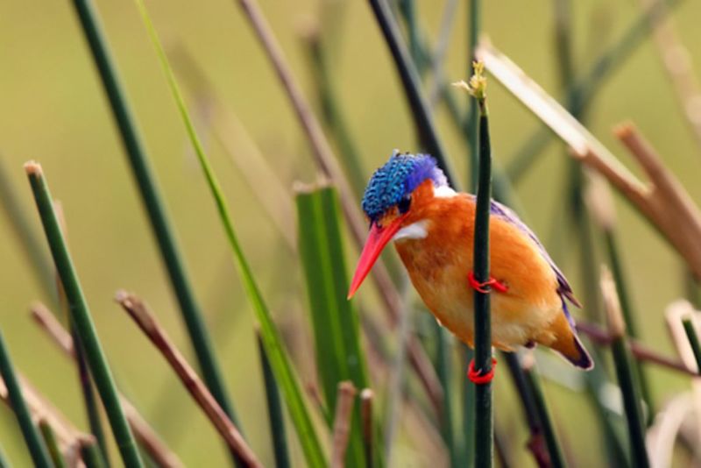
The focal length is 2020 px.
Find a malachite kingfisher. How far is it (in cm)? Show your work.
Location: (448, 259)
Opposite edges: (369, 182), (591, 361)
Apparent span = √((591 − 369)² + (361 − 182)²) = 285 px
Actual span ≈ 9.0 cm
Depth = focal length × actual span ÷ apparent span = 2020 × 9.0 ÷ 285 = 63.8 cm
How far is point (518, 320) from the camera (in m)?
0.64
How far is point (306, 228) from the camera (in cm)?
71.1
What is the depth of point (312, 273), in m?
0.72
